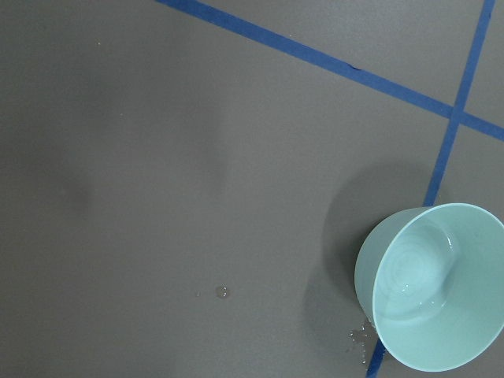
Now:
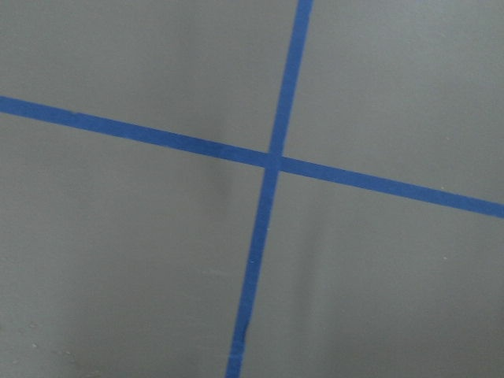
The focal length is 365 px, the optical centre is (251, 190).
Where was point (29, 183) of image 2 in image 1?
out of view
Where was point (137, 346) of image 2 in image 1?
out of view
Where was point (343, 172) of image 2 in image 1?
out of view
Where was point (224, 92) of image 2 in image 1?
out of view
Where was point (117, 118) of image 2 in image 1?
out of view
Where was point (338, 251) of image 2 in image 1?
out of view
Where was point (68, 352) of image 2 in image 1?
out of view
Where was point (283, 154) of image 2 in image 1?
out of view
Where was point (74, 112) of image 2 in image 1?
out of view
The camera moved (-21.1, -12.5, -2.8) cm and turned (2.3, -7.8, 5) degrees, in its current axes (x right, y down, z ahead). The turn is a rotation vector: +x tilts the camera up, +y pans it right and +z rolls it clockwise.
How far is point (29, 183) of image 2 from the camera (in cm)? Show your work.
Match in image 1: out of view, so can't triangulate
Estimated depth ≈ 23.6 cm
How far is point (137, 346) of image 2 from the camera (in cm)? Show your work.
Match in image 1: out of view, so can't triangulate
Estimated depth ≈ 24.8 cm
